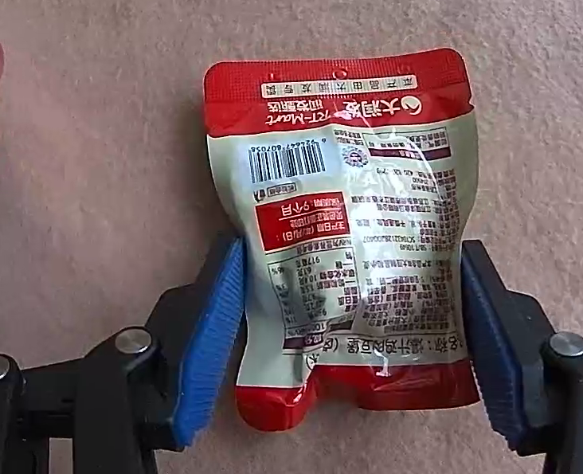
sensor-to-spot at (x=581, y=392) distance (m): 0.067
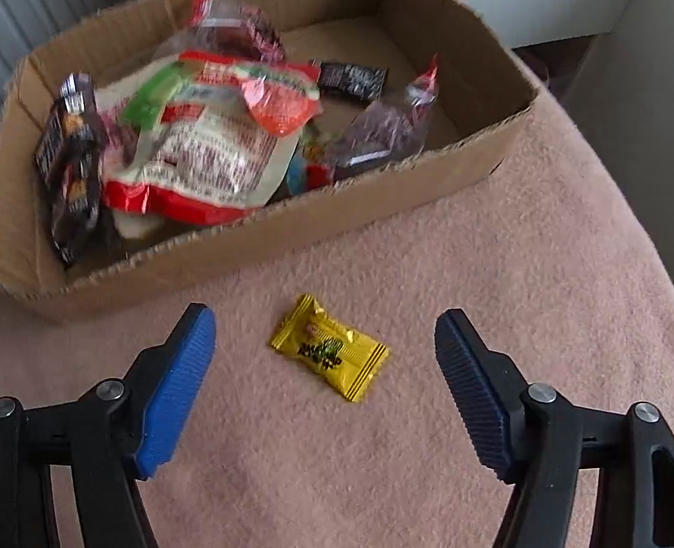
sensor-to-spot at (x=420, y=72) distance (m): 0.242
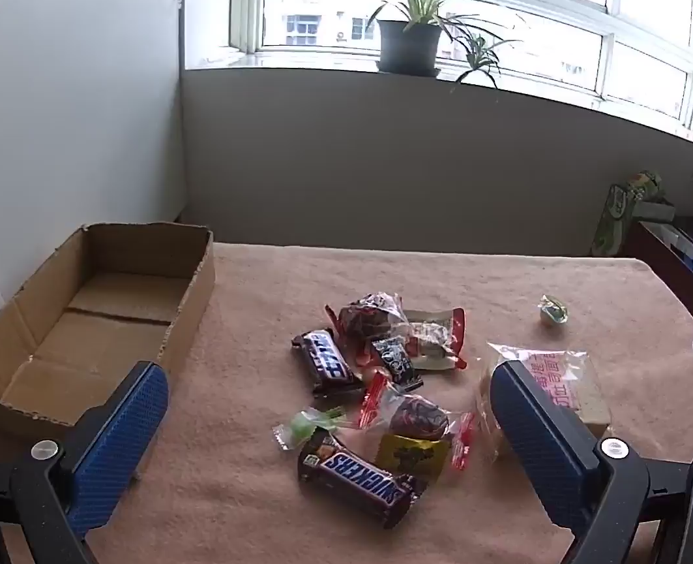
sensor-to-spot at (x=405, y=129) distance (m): 0.822
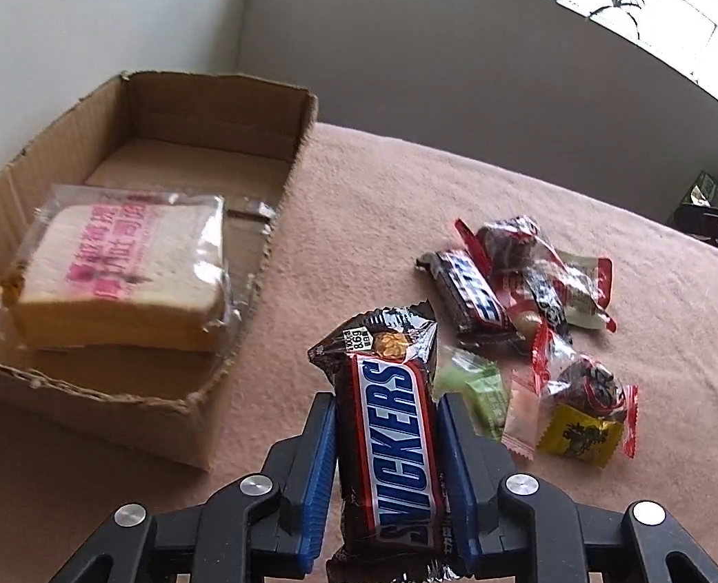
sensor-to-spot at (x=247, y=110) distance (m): 0.298
